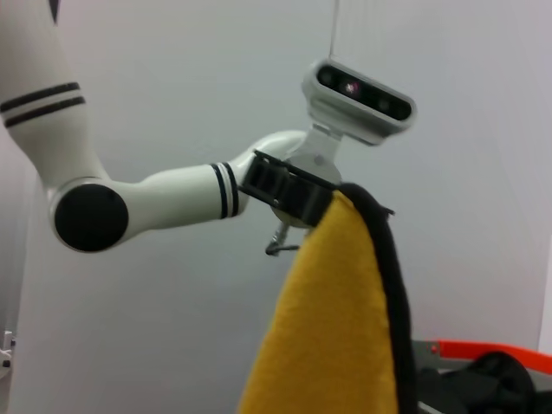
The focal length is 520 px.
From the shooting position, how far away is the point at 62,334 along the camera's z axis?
29.45 inches

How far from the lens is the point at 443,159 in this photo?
32.69 inches

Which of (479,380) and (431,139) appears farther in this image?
(431,139)

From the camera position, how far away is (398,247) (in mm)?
820

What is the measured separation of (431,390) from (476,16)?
0.592 meters

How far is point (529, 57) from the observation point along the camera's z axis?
2.808 ft

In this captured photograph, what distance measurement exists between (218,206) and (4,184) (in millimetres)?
2338

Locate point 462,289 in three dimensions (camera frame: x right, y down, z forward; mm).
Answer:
(296, 131, 835)

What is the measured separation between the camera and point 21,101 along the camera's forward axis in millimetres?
437

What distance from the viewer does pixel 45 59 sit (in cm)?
44.7

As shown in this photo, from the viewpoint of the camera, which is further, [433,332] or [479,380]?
[433,332]

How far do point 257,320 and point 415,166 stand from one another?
341 millimetres

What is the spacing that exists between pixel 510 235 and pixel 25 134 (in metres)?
0.719

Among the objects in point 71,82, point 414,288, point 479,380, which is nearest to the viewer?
point 71,82

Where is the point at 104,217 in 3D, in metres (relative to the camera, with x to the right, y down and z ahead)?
(-0.144, 0.009, 0.444)

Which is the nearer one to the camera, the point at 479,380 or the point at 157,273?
the point at 479,380

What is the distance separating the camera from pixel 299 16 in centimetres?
79.7

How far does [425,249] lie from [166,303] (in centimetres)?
40.5

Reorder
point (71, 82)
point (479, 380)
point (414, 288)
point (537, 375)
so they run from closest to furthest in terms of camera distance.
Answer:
1. point (71, 82)
2. point (479, 380)
3. point (537, 375)
4. point (414, 288)

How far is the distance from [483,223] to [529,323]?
0.588ft

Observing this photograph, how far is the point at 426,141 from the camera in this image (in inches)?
32.54

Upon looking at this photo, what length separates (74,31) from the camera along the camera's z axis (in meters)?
0.750

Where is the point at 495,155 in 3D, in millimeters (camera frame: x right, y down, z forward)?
(351, -83, 844)
